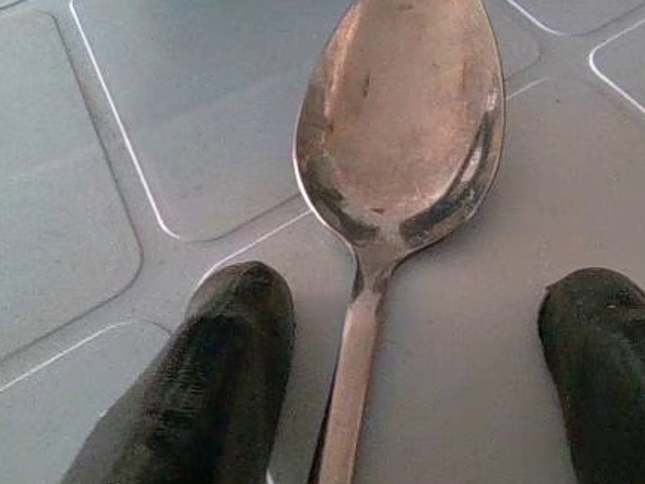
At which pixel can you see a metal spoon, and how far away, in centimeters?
[398,103], 11.8 centimeters

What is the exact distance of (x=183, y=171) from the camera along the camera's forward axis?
12.8 cm

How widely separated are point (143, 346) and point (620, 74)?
4.82 inches

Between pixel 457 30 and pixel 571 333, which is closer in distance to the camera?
pixel 571 333

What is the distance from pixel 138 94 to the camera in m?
0.141

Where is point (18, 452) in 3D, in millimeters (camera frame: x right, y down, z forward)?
(-48, 33, 98)

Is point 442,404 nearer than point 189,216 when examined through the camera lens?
Yes

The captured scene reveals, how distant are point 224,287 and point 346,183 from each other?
0.032m

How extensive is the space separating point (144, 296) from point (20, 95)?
0.064m

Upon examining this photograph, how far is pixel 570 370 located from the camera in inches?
3.52

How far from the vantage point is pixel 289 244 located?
115 mm

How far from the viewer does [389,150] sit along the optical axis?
0.381 feet

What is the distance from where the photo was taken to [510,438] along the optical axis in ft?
0.308

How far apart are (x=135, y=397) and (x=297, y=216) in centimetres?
5.9

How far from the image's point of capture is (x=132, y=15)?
0.157 m

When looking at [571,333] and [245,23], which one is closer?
[571,333]

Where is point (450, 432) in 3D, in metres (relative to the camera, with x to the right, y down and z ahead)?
(0.021, 0.031, 0.095)

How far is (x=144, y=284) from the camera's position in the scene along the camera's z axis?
0.114 metres
